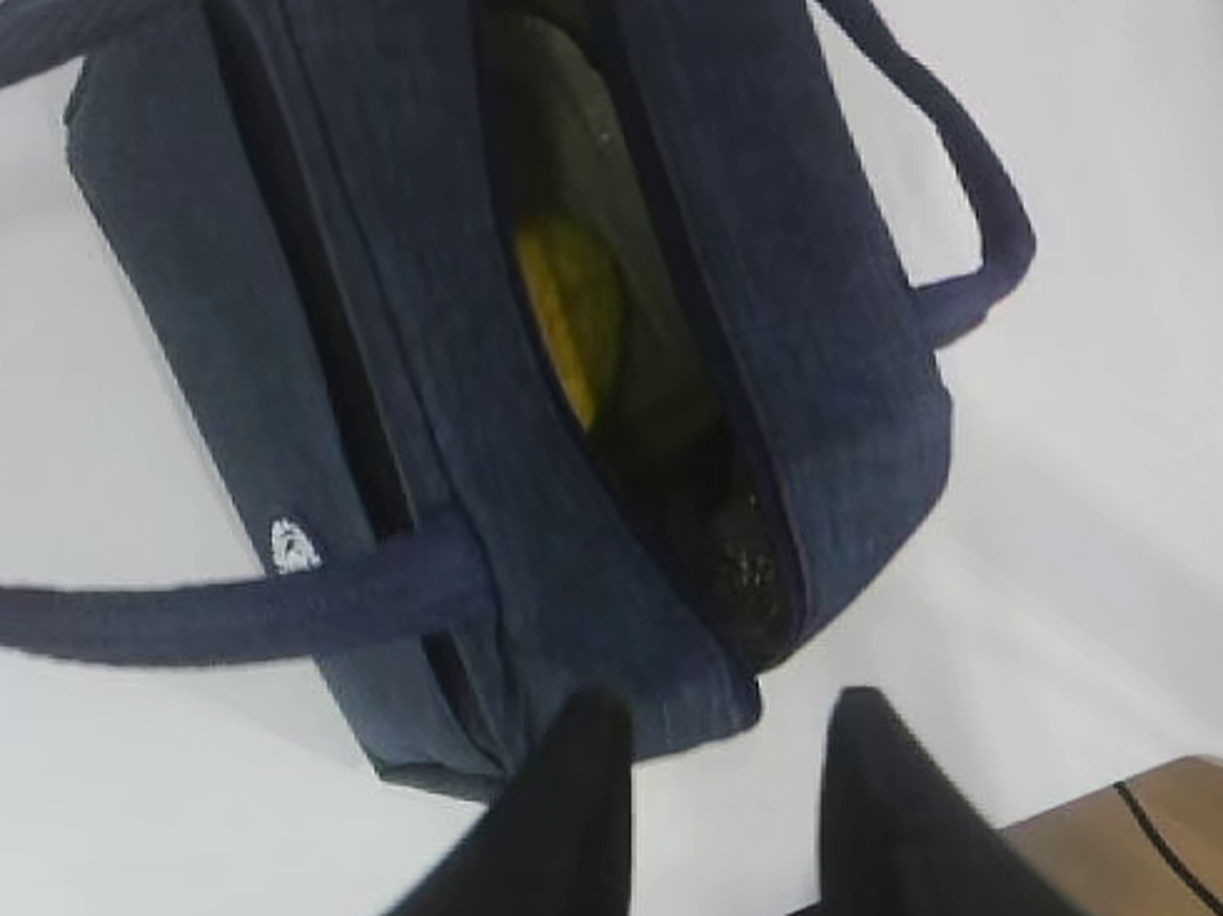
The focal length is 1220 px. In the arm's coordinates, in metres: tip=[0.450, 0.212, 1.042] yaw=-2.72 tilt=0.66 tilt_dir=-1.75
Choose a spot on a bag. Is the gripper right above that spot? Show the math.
Bag: pixel (408, 268)
Spot straight below the gripper: (393, 715)
Gap right in the image ≈ -0.019 m
Gap up in the image ≈ 0.081 m
Image right, in the arm's axes = (cos(yaw), sin(yaw)) = (cos(-2.72), sin(-2.72)) = (-0.912, -0.409)
Image up, in the arm's axes = (-sin(yaw), cos(yaw)) = (0.409, -0.912)
Move = gap right * image right + gap up * image up = -0.019 * (-0.912, -0.409) + 0.081 * (0.409, -0.912) = (0.050, -0.066) m
Goal = tip + move = (0.450, 0.212) + (0.050, -0.066) = (0.500, 0.146) m
Distance to move = sqrt(0.050^2 + (-0.066)^2) = 0.083 m
Lined up (within 0.02 m)? 0.083 >= 0.02, so no
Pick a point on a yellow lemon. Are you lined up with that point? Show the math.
Yellow lemon: pixel (562, 315)
Spot straight below the gripper: (393, 715)
Gap right in the image ≈ 0.032 m
Gap up in the image ≈ 0.098 m
Image right, in the arm's axes = (cos(yaw), sin(yaw)) = (cos(-2.72), sin(-2.72)) = (-0.912, -0.409)
Image up, in the arm's axes = (-sin(yaw), cos(yaw)) = (0.409, -0.912)
Move = gap right * image right + gap up * image up = 0.032 * (-0.912, -0.409) + 0.098 * (0.409, -0.912) = (0.011, -0.102) m
Goal = tip + move = (0.450, 0.212) + (0.011, -0.102) = (0.461, 0.110) m
Distance to move = sqrt(0.011^2 + (-0.102)^2) = 0.103 m
Lined up (within 0.02 m)? 0.103 >= 0.02, so no
